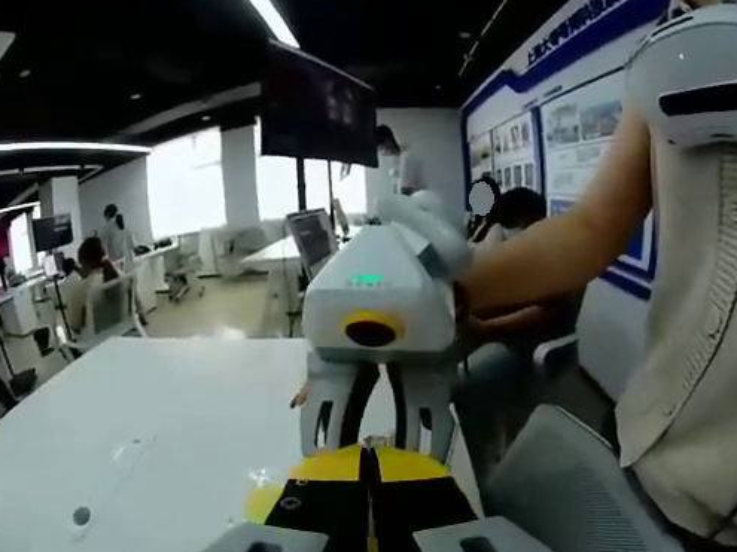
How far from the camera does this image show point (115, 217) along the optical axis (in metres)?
2.560

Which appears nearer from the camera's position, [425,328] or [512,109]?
[425,328]

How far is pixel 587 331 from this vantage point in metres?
1.714

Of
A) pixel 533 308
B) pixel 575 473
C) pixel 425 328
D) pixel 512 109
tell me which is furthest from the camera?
pixel 512 109

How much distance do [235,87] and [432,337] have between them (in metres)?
4.441

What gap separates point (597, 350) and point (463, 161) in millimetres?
3459

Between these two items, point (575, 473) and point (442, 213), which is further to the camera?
point (575, 473)

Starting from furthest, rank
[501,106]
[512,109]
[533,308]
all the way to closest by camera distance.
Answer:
[501,106] → [512,109] → [533,308]

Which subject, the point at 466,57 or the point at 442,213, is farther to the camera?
the point at 466,57

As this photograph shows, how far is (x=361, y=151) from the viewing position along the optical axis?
109.8cm

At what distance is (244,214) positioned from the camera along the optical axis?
4.659 m

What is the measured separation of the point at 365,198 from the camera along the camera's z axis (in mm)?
4592

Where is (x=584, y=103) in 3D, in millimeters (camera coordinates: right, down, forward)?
(1329, -1105, 1391)

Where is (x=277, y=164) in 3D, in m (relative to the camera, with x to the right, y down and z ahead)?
(-1.396, -1.748, 4.536)

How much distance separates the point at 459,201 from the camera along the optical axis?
4429 mm

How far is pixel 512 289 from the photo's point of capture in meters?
0.266

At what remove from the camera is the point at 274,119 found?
72.4cm

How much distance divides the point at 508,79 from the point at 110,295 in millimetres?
3529

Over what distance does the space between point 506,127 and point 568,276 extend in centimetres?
302.7

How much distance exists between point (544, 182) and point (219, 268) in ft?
14.653

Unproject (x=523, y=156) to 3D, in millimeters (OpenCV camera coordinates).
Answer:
(1360, -1075, 2406)

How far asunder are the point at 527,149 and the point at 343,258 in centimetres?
276.5

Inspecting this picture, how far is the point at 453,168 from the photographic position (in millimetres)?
4335
